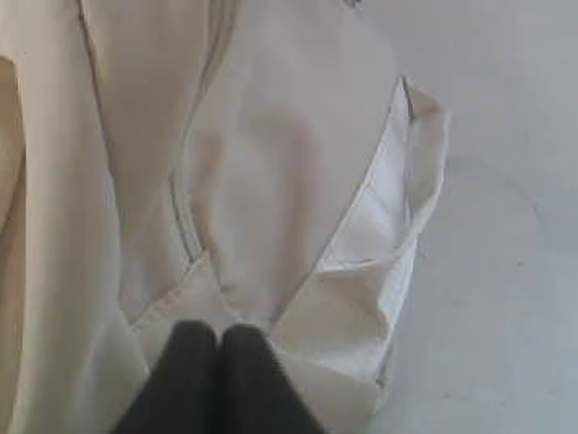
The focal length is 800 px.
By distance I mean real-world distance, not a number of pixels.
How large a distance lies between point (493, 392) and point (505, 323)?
3.7 centimetres

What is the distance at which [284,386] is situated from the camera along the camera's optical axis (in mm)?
98

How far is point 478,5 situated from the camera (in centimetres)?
56.6

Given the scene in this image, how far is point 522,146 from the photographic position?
440mm

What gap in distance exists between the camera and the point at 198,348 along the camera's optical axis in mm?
106

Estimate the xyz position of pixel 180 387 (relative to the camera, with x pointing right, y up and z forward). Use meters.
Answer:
(-0.013, -0.020, 0.095)

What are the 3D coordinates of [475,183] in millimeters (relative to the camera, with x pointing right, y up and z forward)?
(93, 17, 414)

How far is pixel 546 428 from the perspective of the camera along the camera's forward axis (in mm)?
306

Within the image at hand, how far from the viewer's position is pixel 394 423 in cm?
30.4

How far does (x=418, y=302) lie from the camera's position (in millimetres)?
350

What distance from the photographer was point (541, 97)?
18.76 inches

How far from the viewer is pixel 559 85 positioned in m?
0.488

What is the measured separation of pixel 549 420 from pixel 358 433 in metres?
0.071

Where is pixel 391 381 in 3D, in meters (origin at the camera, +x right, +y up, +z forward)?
(0.039, -0.063, 0.318)
